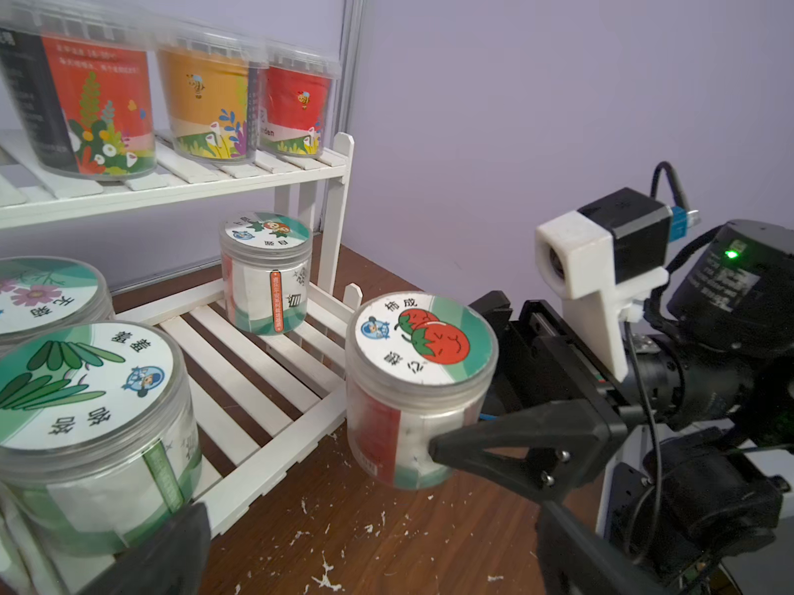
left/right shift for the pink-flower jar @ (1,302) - left by 0.192m
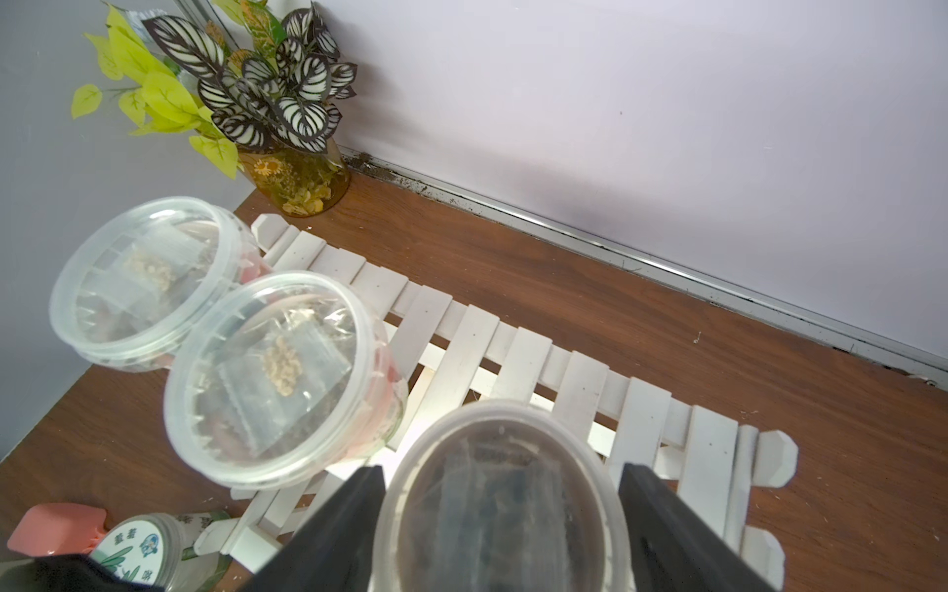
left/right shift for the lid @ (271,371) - left by 0.081m
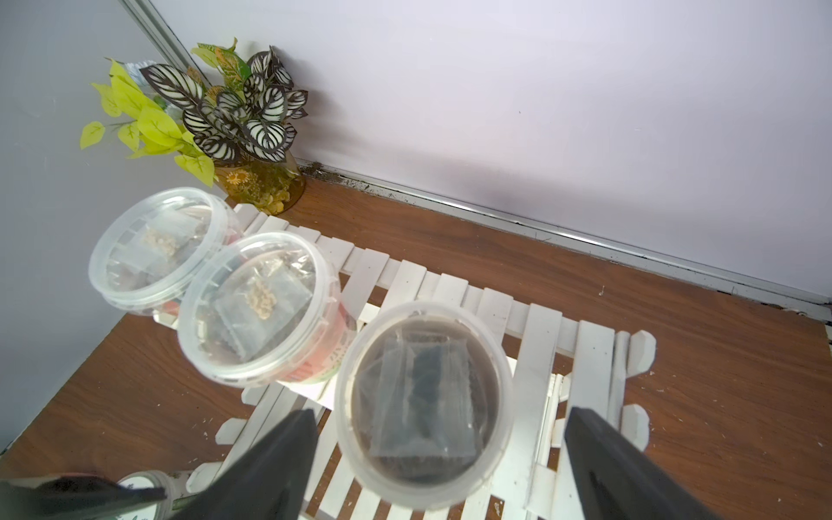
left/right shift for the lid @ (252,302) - left by 0.090m
